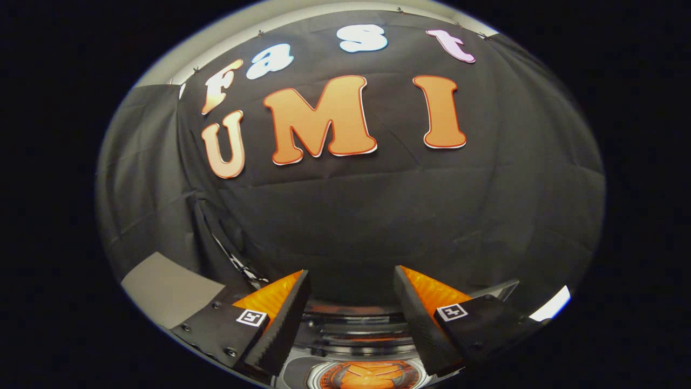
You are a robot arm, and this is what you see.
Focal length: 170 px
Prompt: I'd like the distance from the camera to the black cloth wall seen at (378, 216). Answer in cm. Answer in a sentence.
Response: From the lens, the black cloth wall seen at (378, 216) is about 62 cm away.

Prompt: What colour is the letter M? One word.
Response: Orange

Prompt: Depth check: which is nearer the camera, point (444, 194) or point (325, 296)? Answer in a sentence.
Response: Between point (325, 296) and point (444, 194), the nearer to the camera turns out to be point (444, 194).

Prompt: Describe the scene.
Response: A fisheye view shows a black cloth backdrop with large cut-out letters spelling "Fast UMI". Two dark gripper fingers with orange parts and small square markers reach in from the bottom.

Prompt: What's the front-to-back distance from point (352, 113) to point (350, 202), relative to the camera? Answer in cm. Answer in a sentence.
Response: Relative to point (352, 113), point (350, 202) is further back by 10 cm.

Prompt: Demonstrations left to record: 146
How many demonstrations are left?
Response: 146 demonstrations

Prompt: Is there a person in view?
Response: No, nobody is visible.

